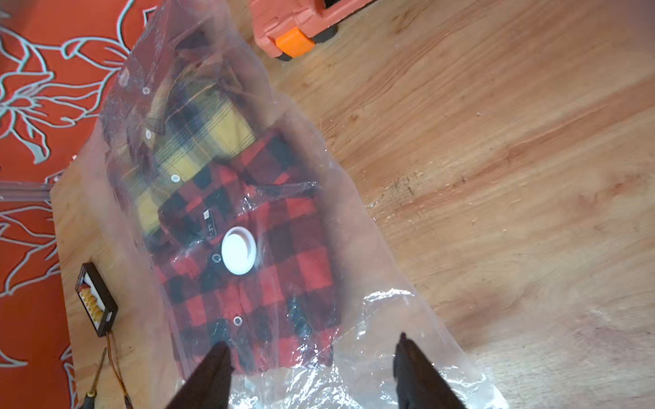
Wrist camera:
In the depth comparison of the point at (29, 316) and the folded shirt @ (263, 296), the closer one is the folded shirt @ (263, 296).
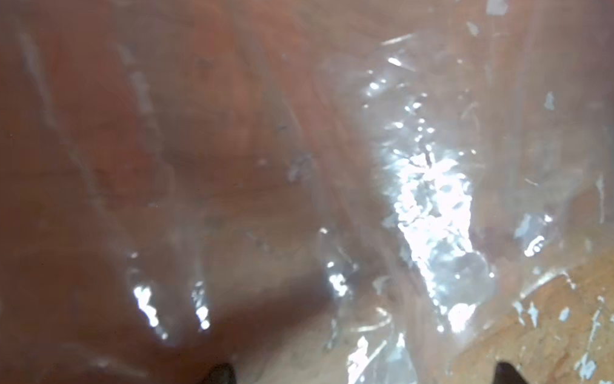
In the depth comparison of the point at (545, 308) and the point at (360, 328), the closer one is the point at (360, 328).
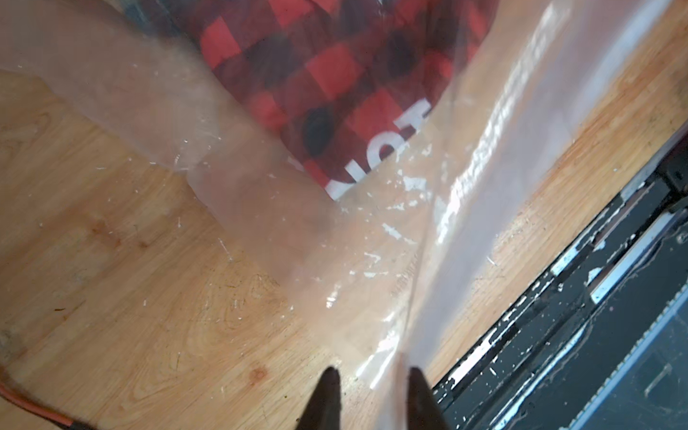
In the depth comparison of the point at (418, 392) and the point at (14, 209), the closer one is the point at (418, 392).
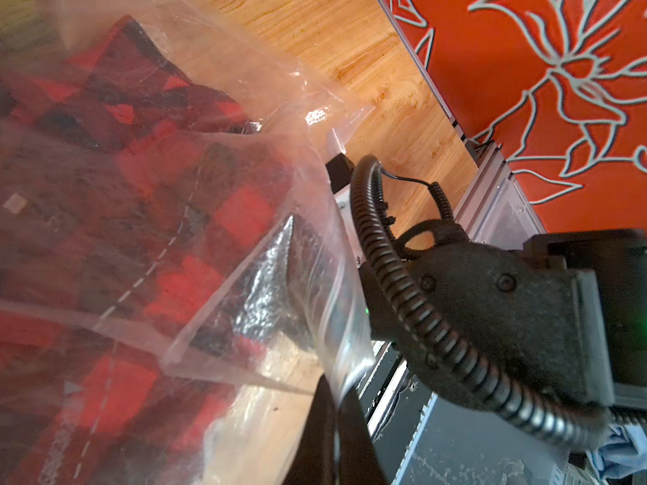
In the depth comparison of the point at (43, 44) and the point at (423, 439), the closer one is the point at (43, 44).
